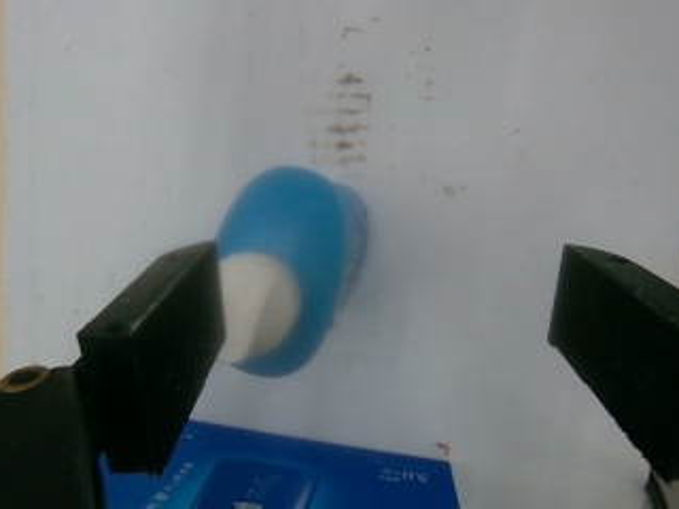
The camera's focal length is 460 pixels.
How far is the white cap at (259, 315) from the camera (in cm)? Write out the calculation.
Actual size ≈ 3.3 cm
Edge pixels: (259, 253), (259, 355)
Size in the image = 355 − 253 = 102 px
Depth = focal length × actual size / size in the image = 460 × 3.3 / 102 = 14.9 cm
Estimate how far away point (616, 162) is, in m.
0.308
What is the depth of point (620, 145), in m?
0.306
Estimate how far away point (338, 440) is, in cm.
34.4
